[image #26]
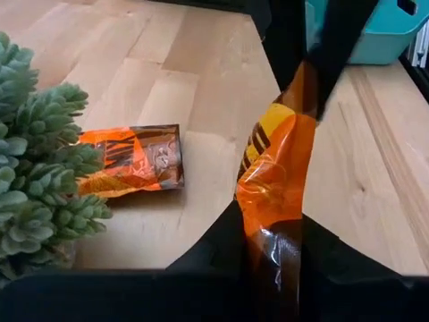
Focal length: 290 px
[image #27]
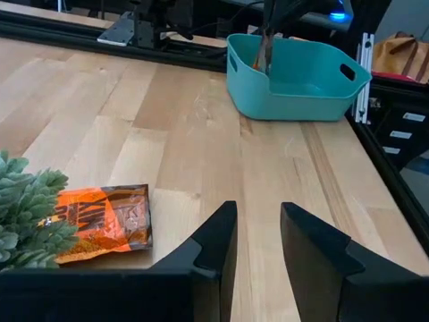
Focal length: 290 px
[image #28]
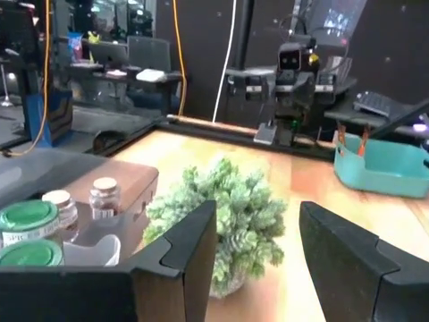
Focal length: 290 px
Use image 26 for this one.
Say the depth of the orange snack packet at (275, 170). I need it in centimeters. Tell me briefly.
That's 7.6 cm.
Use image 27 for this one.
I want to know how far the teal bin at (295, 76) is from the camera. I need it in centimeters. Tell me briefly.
It's 52.5 cm away.
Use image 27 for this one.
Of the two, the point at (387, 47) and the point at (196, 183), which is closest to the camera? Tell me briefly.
The point at (196, 183) is in front.
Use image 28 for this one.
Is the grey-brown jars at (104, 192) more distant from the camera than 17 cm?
yes
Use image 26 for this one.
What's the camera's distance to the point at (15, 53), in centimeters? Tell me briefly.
Looks like 10.0 cm.
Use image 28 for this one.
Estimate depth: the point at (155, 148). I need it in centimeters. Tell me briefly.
Around 70.5 cm.
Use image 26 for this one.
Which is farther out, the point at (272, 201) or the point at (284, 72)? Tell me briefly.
the point at (284, 72)
